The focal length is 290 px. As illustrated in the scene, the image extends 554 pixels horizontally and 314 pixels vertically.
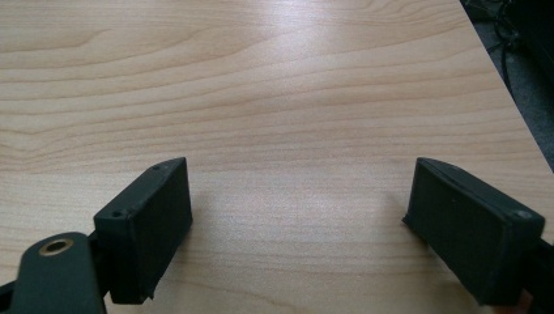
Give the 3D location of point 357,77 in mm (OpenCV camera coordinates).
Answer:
(38, -37, 133)

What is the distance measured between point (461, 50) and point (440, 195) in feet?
0.34

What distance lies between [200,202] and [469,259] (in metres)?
0.08

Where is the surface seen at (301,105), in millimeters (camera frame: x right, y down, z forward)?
(11, -23, 126)

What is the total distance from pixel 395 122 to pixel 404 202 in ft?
0.12

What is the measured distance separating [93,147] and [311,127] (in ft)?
0.30

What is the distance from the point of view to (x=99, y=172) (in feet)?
0.36

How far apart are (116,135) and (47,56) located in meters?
0.07

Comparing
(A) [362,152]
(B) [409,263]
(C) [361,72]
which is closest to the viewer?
(B) [409,263]

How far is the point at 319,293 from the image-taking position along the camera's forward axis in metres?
0.09

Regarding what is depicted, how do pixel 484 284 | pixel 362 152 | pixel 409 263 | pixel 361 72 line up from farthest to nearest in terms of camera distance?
pixel 361 72 → pixel 362 152 → pixel 409 263 → pixel 484 284

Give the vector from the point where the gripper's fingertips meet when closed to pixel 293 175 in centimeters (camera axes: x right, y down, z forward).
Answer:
(-0.2, 0.1, -0.3)

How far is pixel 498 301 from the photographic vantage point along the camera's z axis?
0.201 ft

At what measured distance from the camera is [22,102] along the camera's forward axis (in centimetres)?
12.8

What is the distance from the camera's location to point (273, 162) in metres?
0.11

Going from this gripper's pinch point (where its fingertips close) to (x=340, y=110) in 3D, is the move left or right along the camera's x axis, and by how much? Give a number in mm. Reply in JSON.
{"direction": "right", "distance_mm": 19}

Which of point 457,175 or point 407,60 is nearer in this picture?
point 457,175

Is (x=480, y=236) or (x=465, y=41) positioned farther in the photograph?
(x=465, y=41)

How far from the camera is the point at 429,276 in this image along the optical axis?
3.62 inches

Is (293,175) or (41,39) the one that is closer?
(293,175)

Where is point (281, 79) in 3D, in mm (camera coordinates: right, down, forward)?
(2, -36, 133)

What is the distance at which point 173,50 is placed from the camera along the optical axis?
143mm

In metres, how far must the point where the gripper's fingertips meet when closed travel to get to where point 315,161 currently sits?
0.008

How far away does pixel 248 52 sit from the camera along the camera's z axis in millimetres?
142

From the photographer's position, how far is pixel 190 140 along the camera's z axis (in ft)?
0.39

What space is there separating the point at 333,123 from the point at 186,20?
101 millimetres

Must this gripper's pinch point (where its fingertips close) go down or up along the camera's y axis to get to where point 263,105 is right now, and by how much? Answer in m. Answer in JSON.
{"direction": "up", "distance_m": 0.029}
